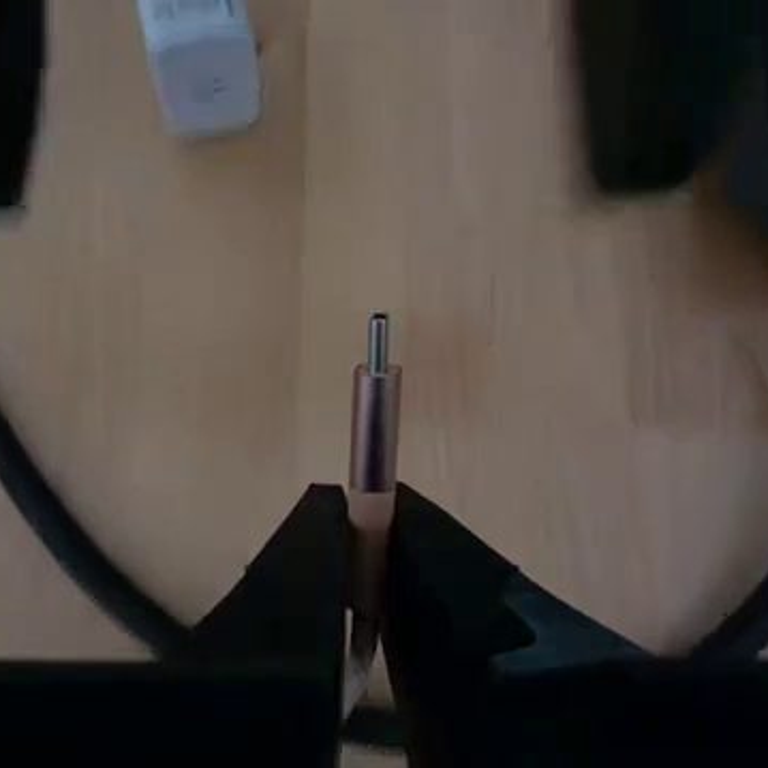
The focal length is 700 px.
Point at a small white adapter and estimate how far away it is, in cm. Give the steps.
Location: (202, 60)
Edge pixels: (150, 73), (255, 53)
Apparent size = sqrt((255 - 150)^2 + (73 - 53)^2) = 107 px
Actual size: about 2.8 cm
Depth = focal length * actual size / apparent size = 700 * 2.8 / 107 = 18.3 cm
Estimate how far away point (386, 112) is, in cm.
21.3
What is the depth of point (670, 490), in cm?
18.3
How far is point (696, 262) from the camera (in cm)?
20.0
